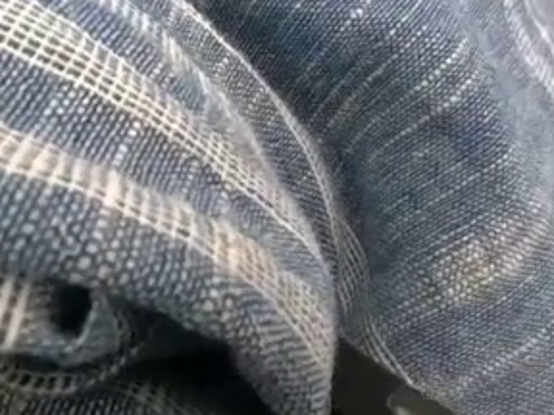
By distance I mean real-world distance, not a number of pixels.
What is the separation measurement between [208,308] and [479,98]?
0.248 feet

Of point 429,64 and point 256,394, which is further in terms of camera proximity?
point 429,64

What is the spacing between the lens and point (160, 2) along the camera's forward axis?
90mm

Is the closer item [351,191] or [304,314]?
[304,314]

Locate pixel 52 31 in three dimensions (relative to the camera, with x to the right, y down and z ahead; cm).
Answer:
(-2.7, -2.1, 7.2)

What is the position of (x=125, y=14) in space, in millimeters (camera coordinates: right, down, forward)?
(-20, -26, 82)

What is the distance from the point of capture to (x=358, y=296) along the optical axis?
4.83 inches

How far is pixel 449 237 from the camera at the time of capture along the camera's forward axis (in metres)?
0.12

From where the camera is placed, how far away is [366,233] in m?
0.12

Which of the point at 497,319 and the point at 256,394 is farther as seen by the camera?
the point at 497,319

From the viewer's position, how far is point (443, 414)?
70mm

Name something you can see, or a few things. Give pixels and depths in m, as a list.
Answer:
- fabric [41,166]: 0.064 m

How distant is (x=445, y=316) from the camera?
0.12 metres

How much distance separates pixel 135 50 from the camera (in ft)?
0.26

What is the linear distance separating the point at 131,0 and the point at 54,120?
0.084 ft

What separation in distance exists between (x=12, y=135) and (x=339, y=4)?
0.07 meters

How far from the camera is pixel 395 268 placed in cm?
12.2

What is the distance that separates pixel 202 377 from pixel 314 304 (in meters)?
0.02
